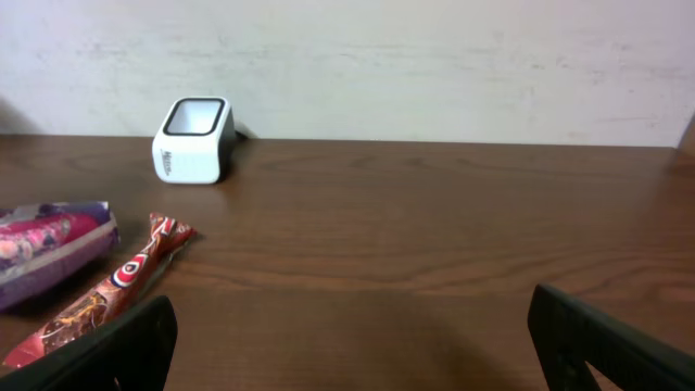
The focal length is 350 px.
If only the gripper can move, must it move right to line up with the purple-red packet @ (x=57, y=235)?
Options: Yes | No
No
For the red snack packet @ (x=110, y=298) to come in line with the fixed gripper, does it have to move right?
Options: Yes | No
Yes
